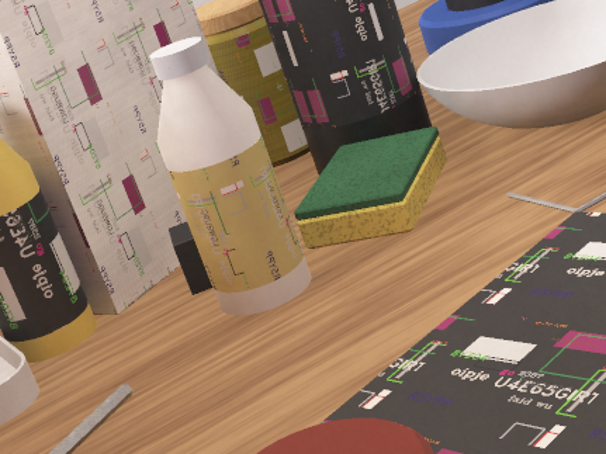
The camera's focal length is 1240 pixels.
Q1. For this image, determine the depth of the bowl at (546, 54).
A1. 36.0 inches.

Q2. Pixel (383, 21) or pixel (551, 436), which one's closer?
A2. Pixel (551, 436).

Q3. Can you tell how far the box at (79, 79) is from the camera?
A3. 29.4 inches.

